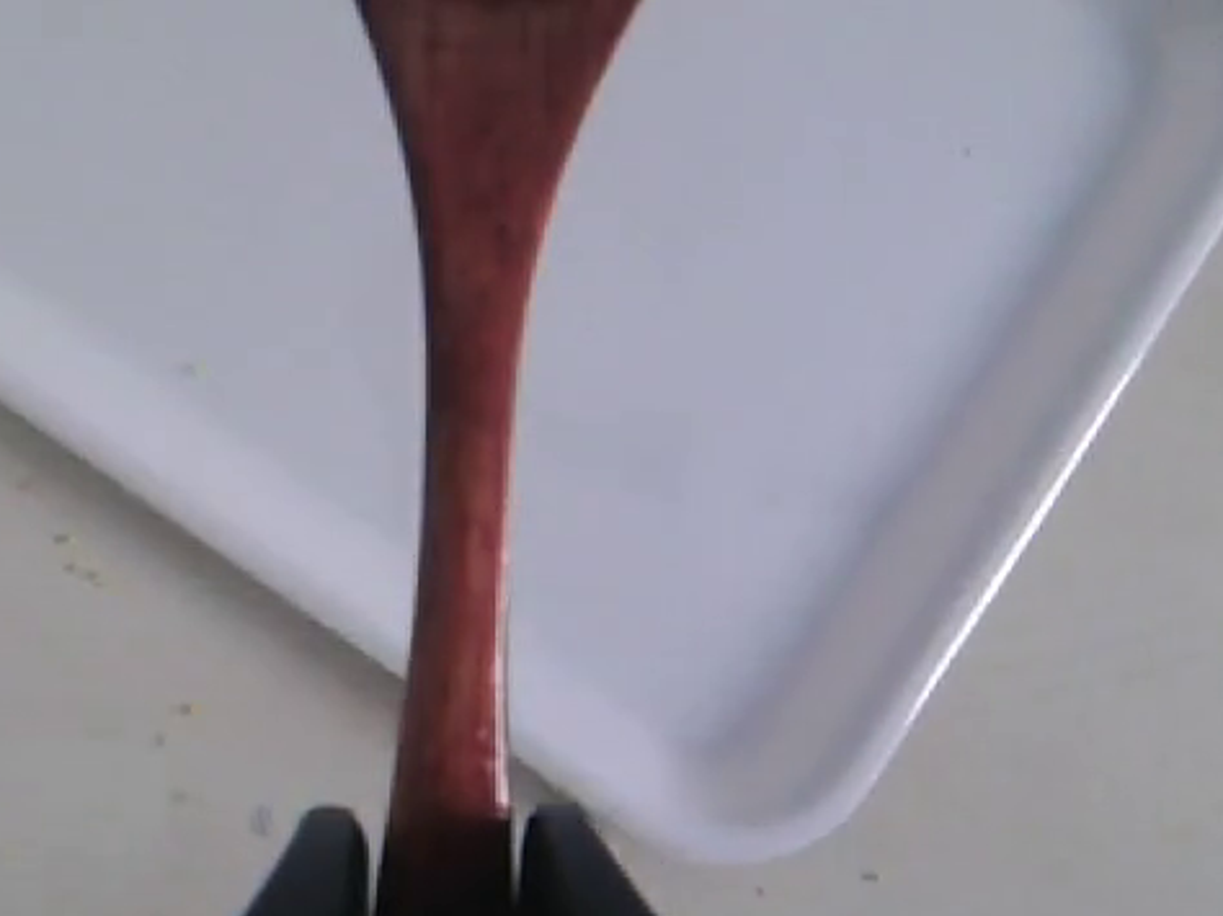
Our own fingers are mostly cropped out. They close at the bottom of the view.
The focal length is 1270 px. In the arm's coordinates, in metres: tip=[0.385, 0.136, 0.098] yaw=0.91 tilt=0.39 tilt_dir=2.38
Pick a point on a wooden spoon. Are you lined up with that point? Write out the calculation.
Wooden spoon: pixel (491, 76)
Spot straight below the gripper: (442, 899)
Error right in the image ≈ 0.001 m
Error up in the image ≈ 0.072 m
Image right, in the arm's axes = (cos(yaw), sin(yaw)) = (cos(0.91), sin(0.91)) = (0.614, 0.790)
Image up, in the arm's axes = (-sin(yaw), cos(yaw)) = (-0.790, 0.614)
Move = error right × image right + error up × image up = 0.001 × (0.614, 0.790) + 0.072 × (-0.790, 0.614) = (-0.056, 0.045) m
New position = tip + move = (0.385, 0.136) + (-0.056, 0.045) = (0.329, 0.181) m
Distance to move = √((-0.056)² + 0.045²) = 0.072 m
Lined up (within 0.02 m)? 0.072 ≥ 0.02, so no
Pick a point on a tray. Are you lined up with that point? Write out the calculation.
Tray: pixel (875, 243)
Spot straight below the gripper: (442, 899)
Error right in the image ≈ 0.086 m
Error up in the image ≈ 0.097 m
Image right, in the arm's axes = (cos(yaw), sin(yaw)) = (cos(0.91), sin(0.91)) = (0.614, 0.790)
Image up, in the arm's axes = (-sin(yaw), cos(yaw)) = (-0.790, 0.614)
Move = error right × image right + error up × image up = 0.086 × (0.614, 0.790) + 0.097 × (-0.790, 0.614) = (-0.024, 0.127) m
New position = tip + move = (0.385, 0.136) + (-0.024, 0.127) = (0.361, 0.263) m
Distance to move = √((-0.024)² + 0.127²) = 0.129 m
Lined up (within 0.02 m)? 0.129 ≥ 0.02, so no
